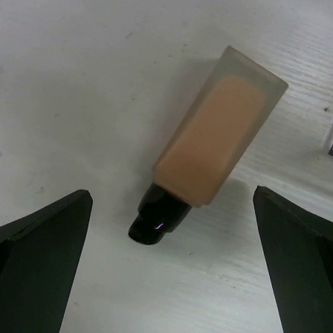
Do I correct left or right to get aligned with the tan tube at (214, 136)?
Options: left | right
-> right
How far forward is the tan tube at (214, 136), measured from the fingertips along where the gripper points?
-> 8 mm
